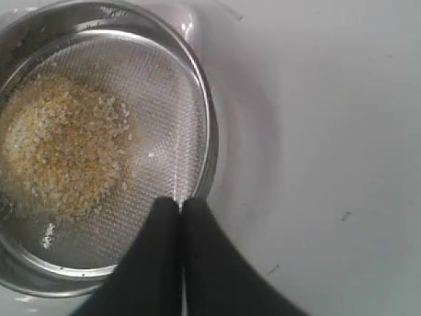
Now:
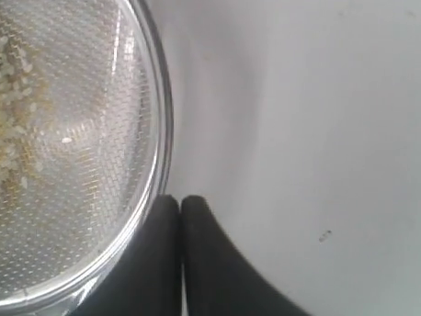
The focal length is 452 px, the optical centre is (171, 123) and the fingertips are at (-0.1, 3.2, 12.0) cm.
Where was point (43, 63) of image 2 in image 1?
[136, 115]
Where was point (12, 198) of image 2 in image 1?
[116, 198]
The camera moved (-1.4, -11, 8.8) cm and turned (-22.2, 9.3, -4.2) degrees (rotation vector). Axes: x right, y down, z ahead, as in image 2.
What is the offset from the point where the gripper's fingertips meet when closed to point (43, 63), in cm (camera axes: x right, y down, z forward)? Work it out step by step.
In image 1: (136, 115)
Lens distortion: small
Corrected for the turn = (136, 115) rotated by (22.2, -9.3, 4.2) degrees = (61, -80)
Parallax in y = -80 - 63 = -143 px
Pixels from centre = -80 - 123 = -203 px
Depth = (focal length * move down - pixels from centre * move ahead) / parallax = (452 * (-11) - (-203) * 8.8) / (-143) = (-4972 - (-1786.4)) / (-143) = -3185.6 / (-143) = 22.3 cm
Right of the camera = (x - centre x) * depth / focal length = (43 - 171) * 22.3 / 452 = -6.3 cm
Down from the camera = (y - centre y) * depth / focal length = (63 - 123) * 22.3 / 452 = -3.0 cm
Offset = (right, down, depth) - fingertips = (-6.3, -3.0, 22.3) - (-0.1, 3.2, 12.0) = (-6.2, -6.2, 10.3) cm
Between the fingers? no
